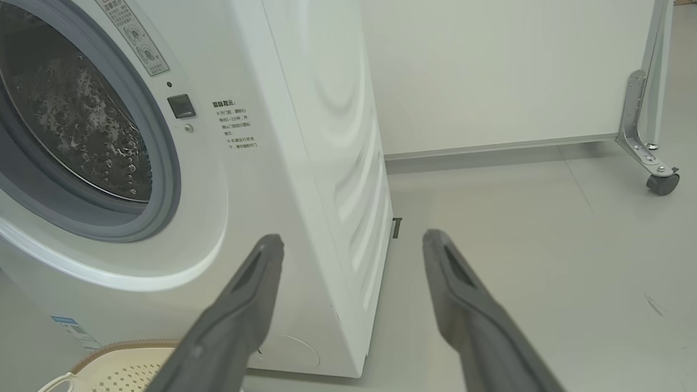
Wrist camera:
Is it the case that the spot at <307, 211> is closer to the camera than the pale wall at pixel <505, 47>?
Yes

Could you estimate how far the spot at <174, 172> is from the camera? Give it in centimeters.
39.0 cm from the camera.

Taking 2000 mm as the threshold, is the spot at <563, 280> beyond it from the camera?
No

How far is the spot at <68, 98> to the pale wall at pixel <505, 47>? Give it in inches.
approx 31.0 in

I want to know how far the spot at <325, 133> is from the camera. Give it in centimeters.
The camera is 42.2 cm from the spot at <325, 133>.

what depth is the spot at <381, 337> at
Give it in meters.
Around 0.603 m.

